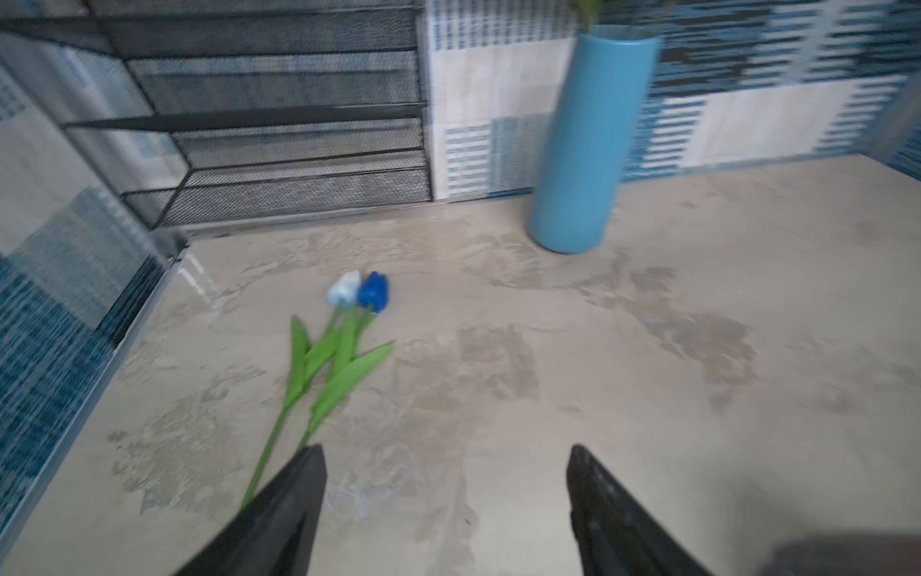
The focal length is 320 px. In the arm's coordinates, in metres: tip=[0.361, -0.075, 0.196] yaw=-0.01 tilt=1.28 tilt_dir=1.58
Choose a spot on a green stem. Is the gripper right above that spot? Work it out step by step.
Green stem: at (283, 416)
Going straight down, the gripper lands at: (449, 566)
Gap right in the image ≈ -0.149 m
Gap up in the image ≈ 0.100 m
Image right, in the arm's axes = (cos(yaw), sin(yaw)) = (cos(-0.01), sin(-0.01)) = (1.000, -0.010)
Image up, in the arm's axes = (-sin(yaw), cos(yaw)) = (0.010, 1.000)
Move = gap right * image right + gap up * image up = -0.149 * (1.000, -0.010) + 0.100 * (0.010, 1.000) = (-0.148, 0.101) m
Goal = tip + move = (0.361, -0.075) + (-0.148, 0.101) = (0.213, 0.026) m
Distance to move = sqrt((-0.148)^2 + 0.101^2) = 0.179 m
Lined up (within 0.02 m)? 0.179 >= 0.02, so no
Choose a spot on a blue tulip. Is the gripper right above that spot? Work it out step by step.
Blue tulip: at (372, 293)
Going straight down, the gripper lands at: (449, 566)
Gap right in the image ≈ -0.080 m
Gap up in the image ≈ 0.214 m
Image right, in the arm's axes = (cos(yaw), sin(yaw)) = (cos(-0.01), sin(-0.01)) = (1.000, -0.010)
Image up, in the arm's axes = (-sin(yaw), cos(yaw)) = (0.010, 1.000)
Move = gap right * image right + gap up * image up = -0.080 * (1.000, -0.010) + 0.214 * (0.010, 1.000) = (-0.078, 0.215) m
Goal = tip + move = (0.361, -0.075) + (-0.078, 0.215) = (0.283, 0.140) m
Distance to move = sqrt((-0.078)^2 + 0.215^2) = 0.229 m
Lined up (within 0.02 m)? 0.229 >= 0.02, so no
